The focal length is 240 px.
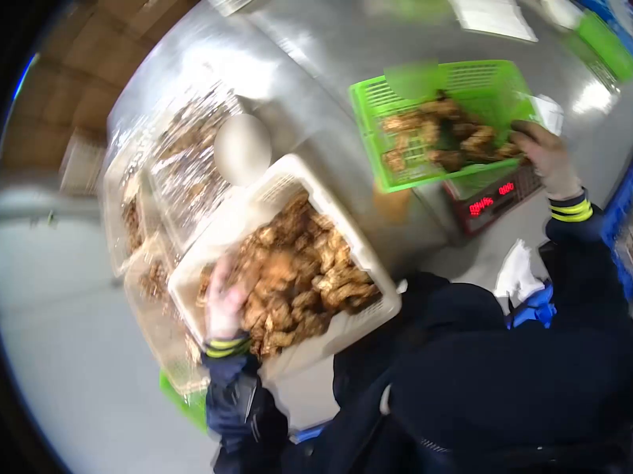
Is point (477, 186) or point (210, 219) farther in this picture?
point (210, 219)

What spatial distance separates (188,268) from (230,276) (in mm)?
337

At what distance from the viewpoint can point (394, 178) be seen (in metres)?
0.442

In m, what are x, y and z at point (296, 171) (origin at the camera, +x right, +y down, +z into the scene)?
(-0.039, -0.120, 0.435)

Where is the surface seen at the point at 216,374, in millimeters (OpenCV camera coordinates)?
(-154, 196, 293)

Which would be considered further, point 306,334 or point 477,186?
point 306,334

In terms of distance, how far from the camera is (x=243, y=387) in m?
0.267

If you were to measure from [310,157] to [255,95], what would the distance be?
0.998 feet

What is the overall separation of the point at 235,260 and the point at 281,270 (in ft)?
0.213

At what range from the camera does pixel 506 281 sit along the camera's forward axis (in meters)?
1.040

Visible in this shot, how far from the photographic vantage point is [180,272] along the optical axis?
0.562 meters

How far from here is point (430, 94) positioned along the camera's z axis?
1.271 ft

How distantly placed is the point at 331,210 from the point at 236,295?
8.24 inches

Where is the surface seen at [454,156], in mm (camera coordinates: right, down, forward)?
(253, -153, 384)

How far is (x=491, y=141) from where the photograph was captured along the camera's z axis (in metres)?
0.352

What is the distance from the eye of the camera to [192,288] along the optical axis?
603mm

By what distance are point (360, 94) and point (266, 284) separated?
346mm

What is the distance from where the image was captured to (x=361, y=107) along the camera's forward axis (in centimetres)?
37.5

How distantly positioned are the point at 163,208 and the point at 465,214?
2.597ft

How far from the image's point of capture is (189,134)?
0.641 metres
